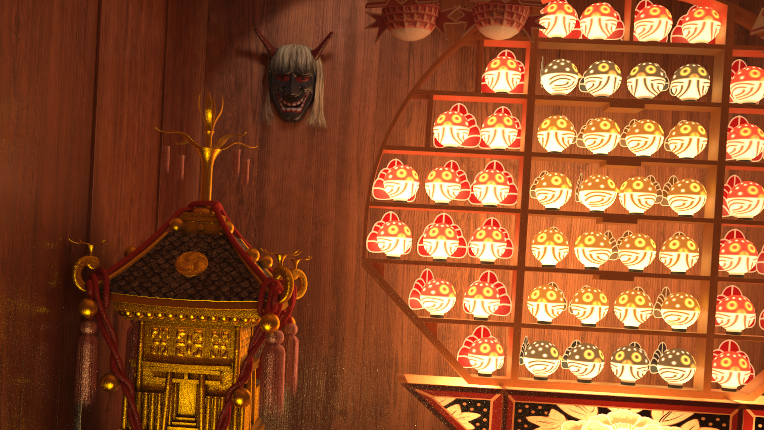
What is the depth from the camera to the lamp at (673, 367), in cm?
343.7
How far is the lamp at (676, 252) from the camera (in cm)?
342.5
